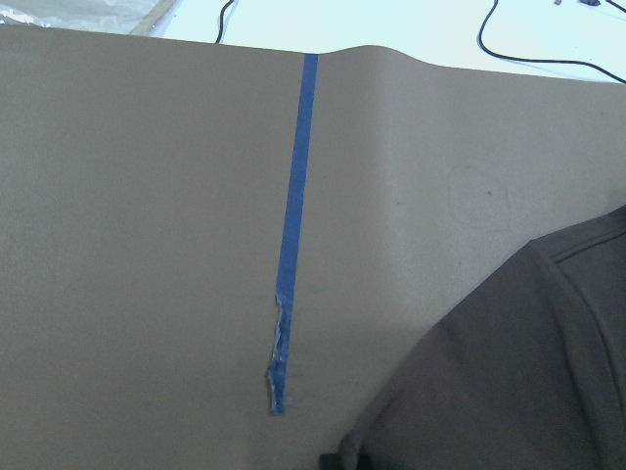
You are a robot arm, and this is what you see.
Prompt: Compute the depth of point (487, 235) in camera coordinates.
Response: 271 mm

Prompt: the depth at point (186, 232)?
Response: 260 mm

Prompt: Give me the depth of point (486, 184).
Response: 290 mm

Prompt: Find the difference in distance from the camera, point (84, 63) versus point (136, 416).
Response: 119 mm

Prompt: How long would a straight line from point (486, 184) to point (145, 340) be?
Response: 221 mm

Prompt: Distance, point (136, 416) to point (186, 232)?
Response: 100 mm

